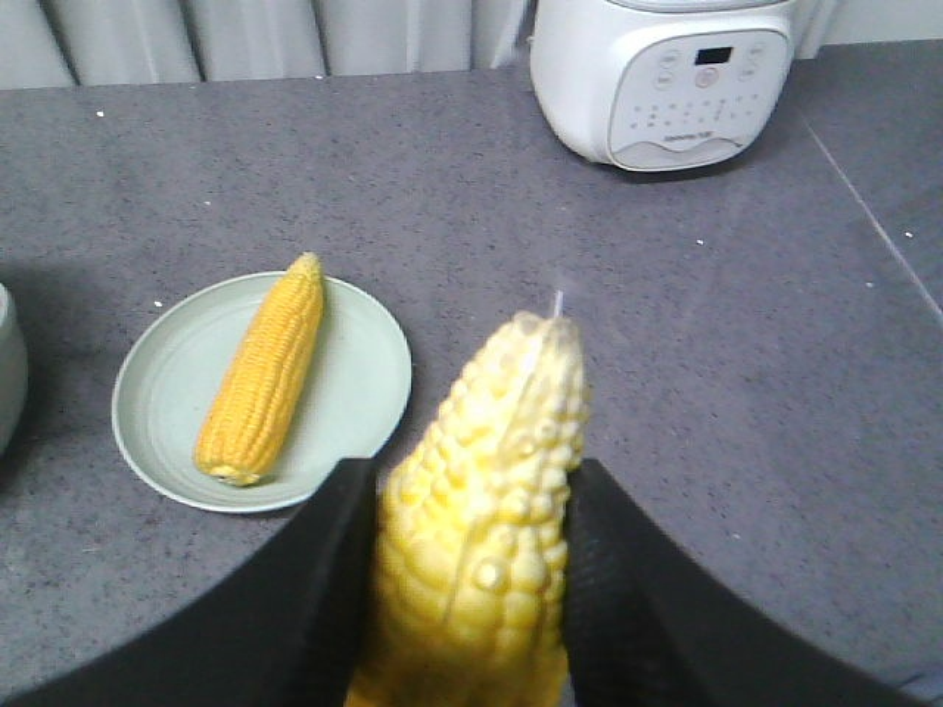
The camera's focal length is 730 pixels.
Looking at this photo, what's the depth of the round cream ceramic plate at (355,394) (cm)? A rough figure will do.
52

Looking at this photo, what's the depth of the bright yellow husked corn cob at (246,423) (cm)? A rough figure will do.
44

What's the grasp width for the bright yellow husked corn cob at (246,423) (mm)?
46

